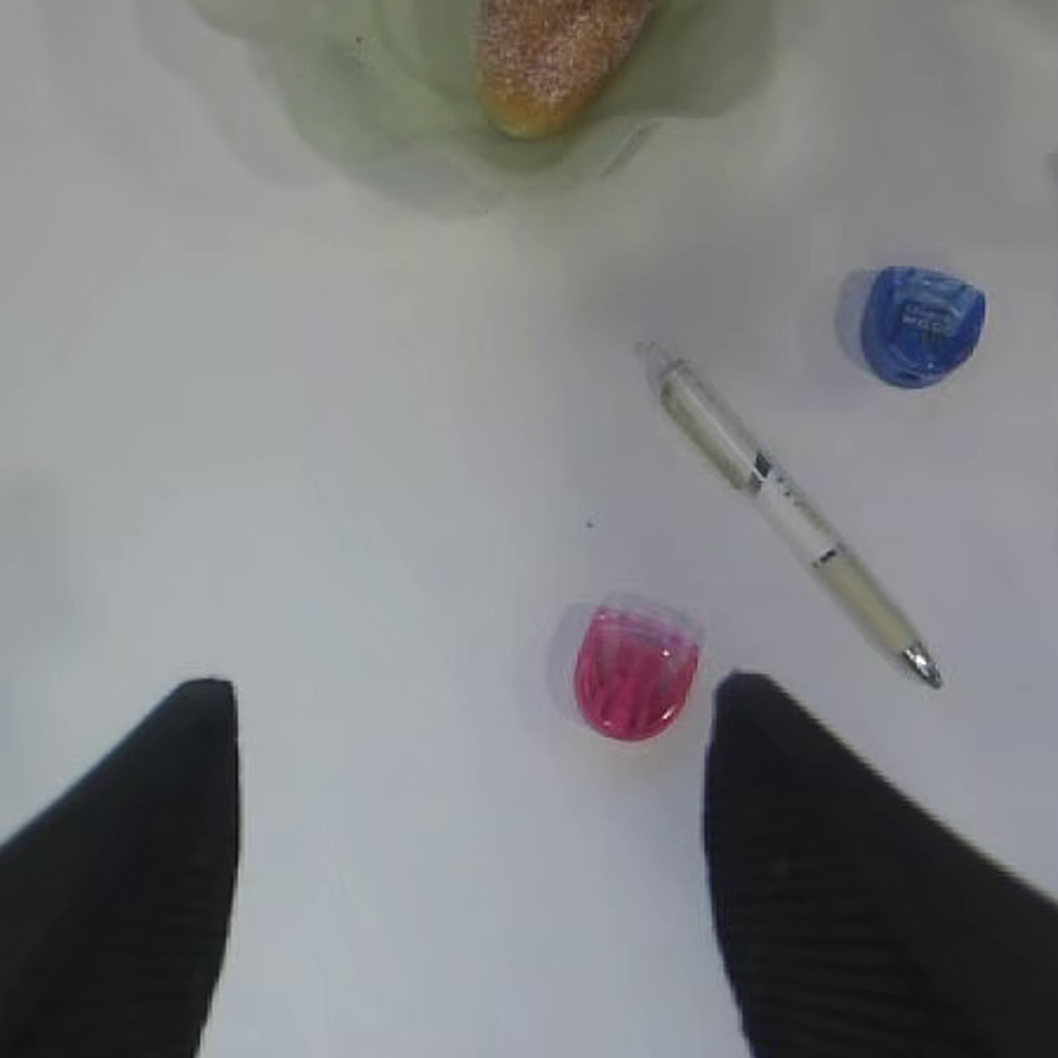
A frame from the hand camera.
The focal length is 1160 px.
Q: How far is the pink sharpener near x=642, y=651 from me, looking through this camera (mm)? A rough figure will do.
A: 384mm, roughly.
Q: How wide does the hand have to open to take the pink sharpener near x=642, y=651 (mm)? A rough figure will do.
A: 37mm wide.
Q: So how far is the pink sharpener near x=642, y=651 from the blue pencil sharpener near x=924, y=316 (mm)? A rough figure will do.
A: I get 152mm.
